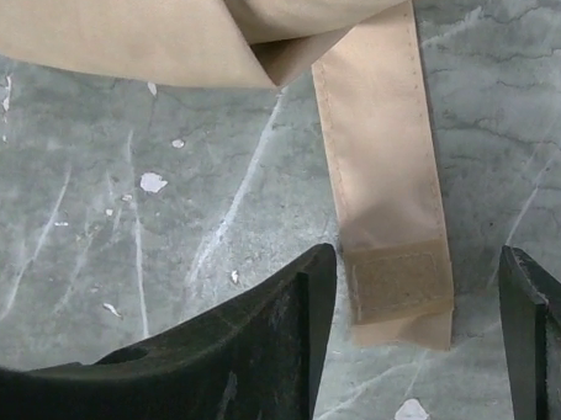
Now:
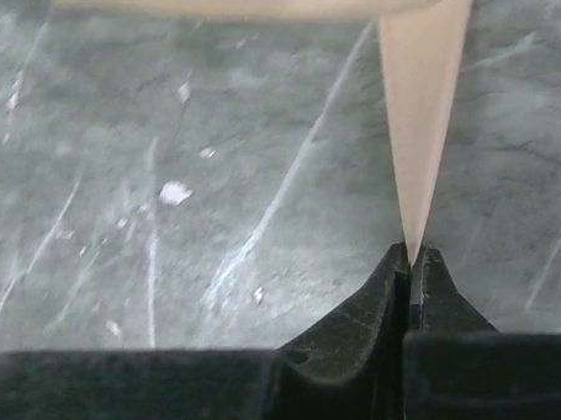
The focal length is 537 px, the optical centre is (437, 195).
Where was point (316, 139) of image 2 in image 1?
[275, 126]
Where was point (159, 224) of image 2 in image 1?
[142, 212]
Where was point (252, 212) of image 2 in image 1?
[222, 198]
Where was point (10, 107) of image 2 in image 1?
[4, 109]
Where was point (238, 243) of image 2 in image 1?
[212, 227]
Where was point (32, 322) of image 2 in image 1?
[42, 303]
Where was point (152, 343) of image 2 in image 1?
[145, 320]
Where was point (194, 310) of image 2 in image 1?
[179, 291]
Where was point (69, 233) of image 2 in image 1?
[65, 222]
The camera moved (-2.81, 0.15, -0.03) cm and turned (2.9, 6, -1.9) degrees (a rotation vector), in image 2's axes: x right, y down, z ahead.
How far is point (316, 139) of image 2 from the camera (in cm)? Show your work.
Match in image 1: (275, 126)
Lens distortion: small
With the camera's turn undone = (275, 126) rotated by (-2.9, -6, 1.9) degrees = (215, 145)
Disparity in x = 215 - 316 = -101 px
Pixels from centre = 215 - 437 = -222 px
Depth = (focal length * move right - pixels from centre * move ahead) / disparity = (537 * (-2.81) - (-222) * (-0.03)) / (-101) = (-1508.97 - 6.66) / (-101) = -1515.63 / (-101) = 15.0 cm
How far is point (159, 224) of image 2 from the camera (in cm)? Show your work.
Match in image 1: (142, 212)
Lens distortion: small
With the camera's turn undone = (142, 212) rotated by (-2.9, -6, 1.9) degrees = (62, 230)
Disparity in x = 62 - 159 = -97 px
Pixels from centre = 62 - 437 = -375 px
Depth = (focal length * move right - pixels from centre * move ahead) / disparity = (537 * (-2.81) - (-375) * (-0.03)) / (-97) = (-1508.97 - 11.25) / (-97) = -1520.22 / (-97) = 15.7 cm
